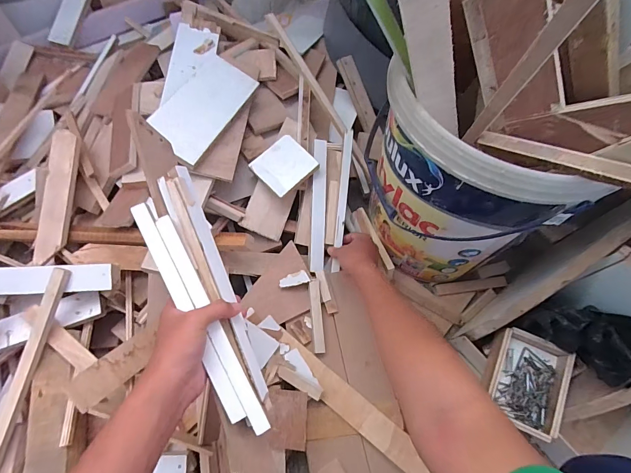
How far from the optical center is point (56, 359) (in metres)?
0.51

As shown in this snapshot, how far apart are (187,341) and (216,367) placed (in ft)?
0.16

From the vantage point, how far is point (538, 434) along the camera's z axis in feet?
1.56

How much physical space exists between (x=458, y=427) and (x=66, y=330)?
1.844 feet

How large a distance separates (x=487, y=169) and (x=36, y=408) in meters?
0.66

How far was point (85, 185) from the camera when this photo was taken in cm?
63.5

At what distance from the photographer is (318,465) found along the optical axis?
20.48 inches

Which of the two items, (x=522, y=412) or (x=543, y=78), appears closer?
(x=543, y=78)

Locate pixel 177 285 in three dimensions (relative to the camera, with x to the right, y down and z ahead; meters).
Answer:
(-0.149, 0.053, 0.369)

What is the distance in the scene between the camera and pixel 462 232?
0.47 m

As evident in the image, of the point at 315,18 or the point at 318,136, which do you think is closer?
the point at 318,136

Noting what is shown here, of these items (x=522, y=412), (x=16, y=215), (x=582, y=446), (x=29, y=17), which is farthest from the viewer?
(x=29, y=17)

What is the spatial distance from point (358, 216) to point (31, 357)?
56.7cm

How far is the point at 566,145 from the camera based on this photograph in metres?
0.35

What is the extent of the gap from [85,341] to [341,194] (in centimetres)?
49.3

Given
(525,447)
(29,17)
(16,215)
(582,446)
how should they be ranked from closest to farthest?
(525,447)
(582,446)
(16,215)
(29,17)

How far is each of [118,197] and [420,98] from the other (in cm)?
52.8

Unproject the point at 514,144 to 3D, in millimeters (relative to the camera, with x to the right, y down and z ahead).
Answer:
(214, -100, 368)

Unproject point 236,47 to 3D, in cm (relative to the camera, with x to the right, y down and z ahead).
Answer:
(-16.6, -39.9, 72.1)

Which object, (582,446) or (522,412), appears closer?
(522,412)

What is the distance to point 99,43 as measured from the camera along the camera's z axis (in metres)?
0.82

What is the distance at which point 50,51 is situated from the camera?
0.79 m

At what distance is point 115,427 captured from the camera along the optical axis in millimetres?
288
